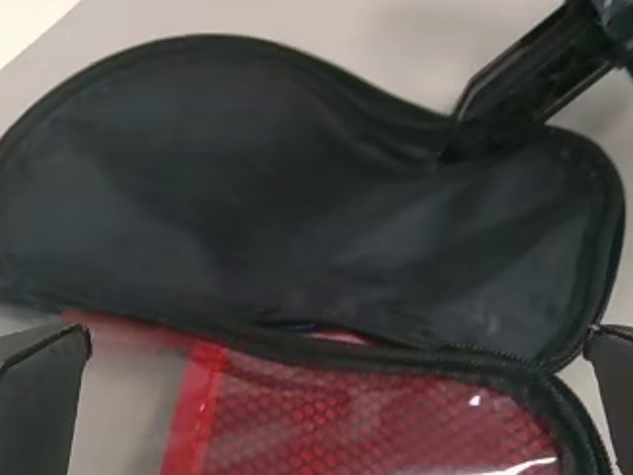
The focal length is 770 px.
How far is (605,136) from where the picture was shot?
313mm

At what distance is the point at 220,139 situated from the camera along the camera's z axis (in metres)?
0.329

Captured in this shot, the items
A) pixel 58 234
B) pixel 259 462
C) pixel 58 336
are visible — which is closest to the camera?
pixel 58 336

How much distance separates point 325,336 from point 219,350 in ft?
0.115

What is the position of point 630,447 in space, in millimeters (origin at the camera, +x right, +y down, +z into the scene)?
(39, 26, 94)

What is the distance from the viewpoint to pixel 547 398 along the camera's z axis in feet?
0.719

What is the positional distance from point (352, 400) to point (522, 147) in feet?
0.431

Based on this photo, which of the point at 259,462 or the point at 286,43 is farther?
the point at 286,43

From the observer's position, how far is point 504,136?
299mm

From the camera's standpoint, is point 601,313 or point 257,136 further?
point 257,136

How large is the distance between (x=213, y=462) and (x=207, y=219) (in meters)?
0.109

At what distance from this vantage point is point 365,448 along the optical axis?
21.8 cm

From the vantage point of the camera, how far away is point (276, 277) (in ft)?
0.897

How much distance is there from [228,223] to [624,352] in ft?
0.705

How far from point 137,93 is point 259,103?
60mm

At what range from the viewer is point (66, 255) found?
0.293 metres

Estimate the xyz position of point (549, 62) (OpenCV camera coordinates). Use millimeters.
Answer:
(81, -61, 274)

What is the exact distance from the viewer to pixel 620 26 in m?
0.245

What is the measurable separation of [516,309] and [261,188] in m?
0.114

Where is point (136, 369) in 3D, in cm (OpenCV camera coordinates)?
(-6.2, 4.6, 25.6)

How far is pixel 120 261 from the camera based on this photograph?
0.288 m

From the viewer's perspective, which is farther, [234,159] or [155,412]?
[234,159]

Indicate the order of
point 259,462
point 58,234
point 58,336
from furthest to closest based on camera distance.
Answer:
point 58,234
point 259,462
point 58,336
